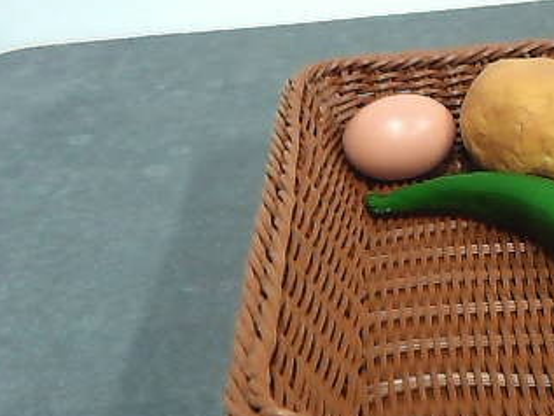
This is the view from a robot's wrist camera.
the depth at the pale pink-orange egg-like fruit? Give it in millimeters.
About 394 millimetres
